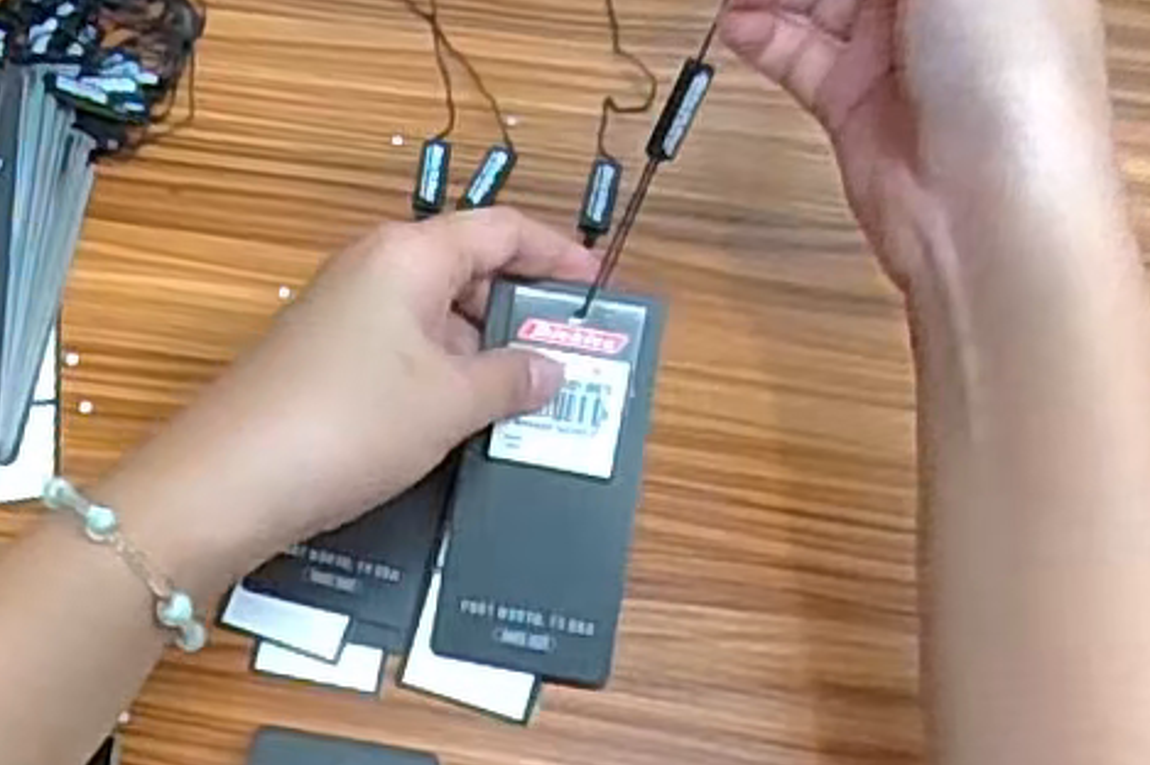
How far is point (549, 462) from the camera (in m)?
0.381
